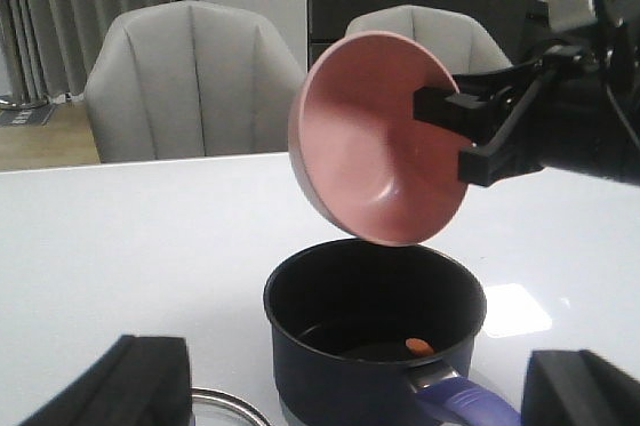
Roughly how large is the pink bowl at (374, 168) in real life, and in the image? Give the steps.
Physical size ≈ 12.8 cm
Edges: (380, 32), (380, 242)
Size in pixels = 242 − 32 = 210 px
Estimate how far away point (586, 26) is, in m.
0.287
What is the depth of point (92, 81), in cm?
104.8
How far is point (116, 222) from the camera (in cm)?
69.7
